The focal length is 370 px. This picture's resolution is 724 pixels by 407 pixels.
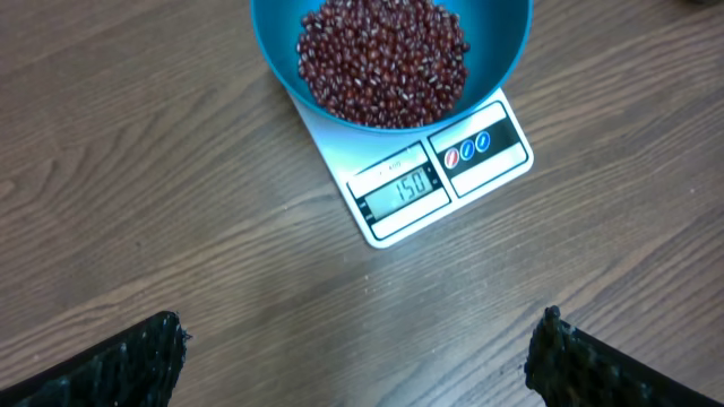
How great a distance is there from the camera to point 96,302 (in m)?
0.297

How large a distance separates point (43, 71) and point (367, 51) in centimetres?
28.7

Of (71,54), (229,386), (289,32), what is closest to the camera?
(289,32)

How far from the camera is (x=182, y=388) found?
29.2 cm

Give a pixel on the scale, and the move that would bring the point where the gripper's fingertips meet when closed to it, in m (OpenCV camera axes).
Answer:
(497, 153), offset (0.109, -0.075, 0.199)

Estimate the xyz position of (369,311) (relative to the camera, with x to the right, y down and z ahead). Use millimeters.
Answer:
(5, 87, 299)

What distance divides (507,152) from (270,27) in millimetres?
198

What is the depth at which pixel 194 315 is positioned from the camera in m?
0.297

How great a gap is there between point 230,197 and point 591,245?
0.305 m

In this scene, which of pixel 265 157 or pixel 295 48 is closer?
pixel 295 48

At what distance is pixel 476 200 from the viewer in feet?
1.011

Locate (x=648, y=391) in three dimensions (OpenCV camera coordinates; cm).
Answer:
(4.8, 3.1, 6.1)

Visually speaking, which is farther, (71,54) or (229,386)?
(71,54)

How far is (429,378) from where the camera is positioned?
0.966ft

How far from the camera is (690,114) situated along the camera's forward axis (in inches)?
12.48

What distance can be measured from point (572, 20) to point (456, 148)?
16.8 centimetres

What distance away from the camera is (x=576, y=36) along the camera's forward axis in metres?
0.323

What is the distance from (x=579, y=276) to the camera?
0.303 meters
